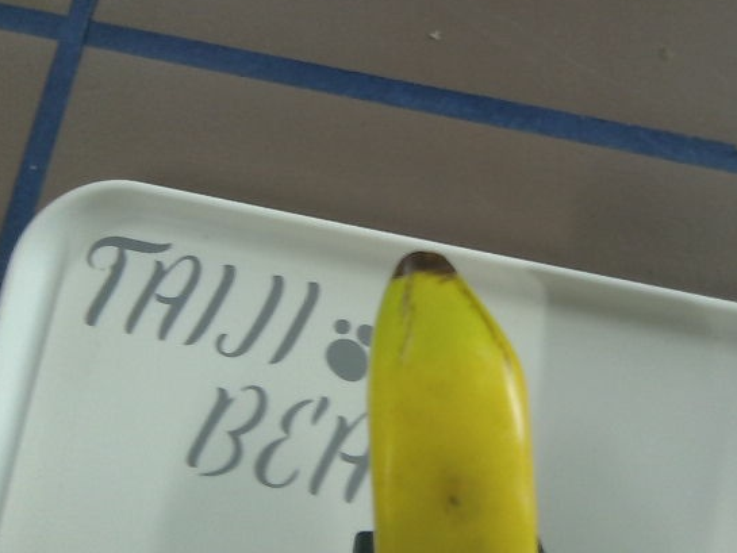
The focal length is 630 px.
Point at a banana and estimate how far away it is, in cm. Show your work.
Pixel: (446, 387)
Edges: (368, 407), (526, 399)
Size in the image = √((526 - 368)² + (407 - 399)²) = 158 px
True size ≈ 3.3 cm
Distance = focal length · true size / size in the image = 630 · 3.3 / 158 = 13.2 cm
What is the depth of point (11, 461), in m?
0.20
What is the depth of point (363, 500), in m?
0.19
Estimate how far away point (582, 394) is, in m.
0.20
